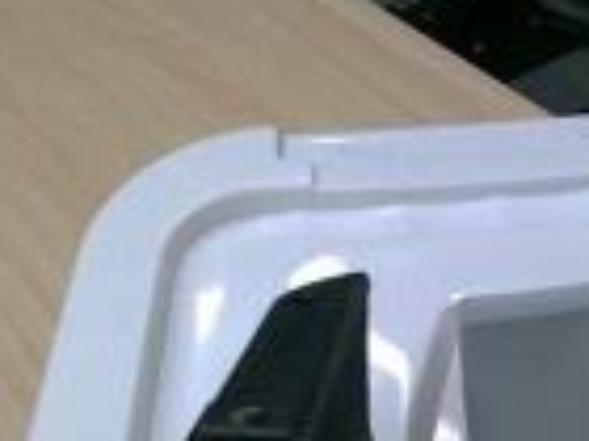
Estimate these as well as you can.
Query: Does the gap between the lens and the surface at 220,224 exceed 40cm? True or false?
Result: false
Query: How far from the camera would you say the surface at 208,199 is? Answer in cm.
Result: 18.9cm
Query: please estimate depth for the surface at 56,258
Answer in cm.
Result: 38.1cm
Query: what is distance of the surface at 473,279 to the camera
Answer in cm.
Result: 17.8cm
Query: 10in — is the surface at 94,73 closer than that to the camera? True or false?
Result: false
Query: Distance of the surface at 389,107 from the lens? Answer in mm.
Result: 438mm
